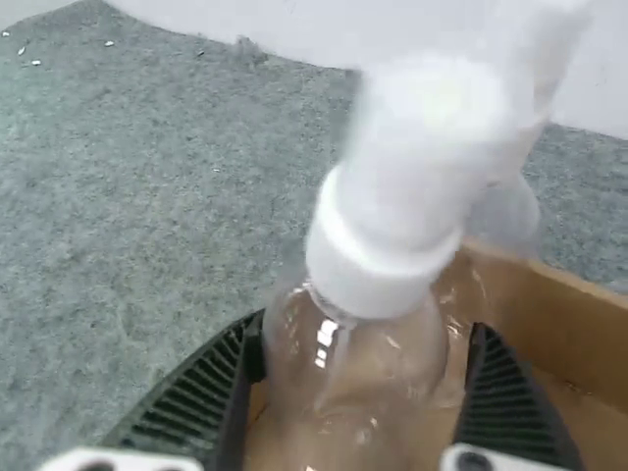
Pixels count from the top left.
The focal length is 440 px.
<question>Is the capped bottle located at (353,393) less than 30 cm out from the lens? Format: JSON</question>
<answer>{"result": true}</answer>
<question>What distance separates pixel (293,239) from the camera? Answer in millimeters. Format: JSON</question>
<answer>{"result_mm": 246}</answer>
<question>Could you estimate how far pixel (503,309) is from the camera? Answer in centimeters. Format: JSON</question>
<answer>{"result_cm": 19.2}</answer>
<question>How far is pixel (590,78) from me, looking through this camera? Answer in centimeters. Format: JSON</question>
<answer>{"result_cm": 29.0}</answer>
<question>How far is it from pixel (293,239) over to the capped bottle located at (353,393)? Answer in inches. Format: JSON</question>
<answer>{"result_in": 5.7}</answer>
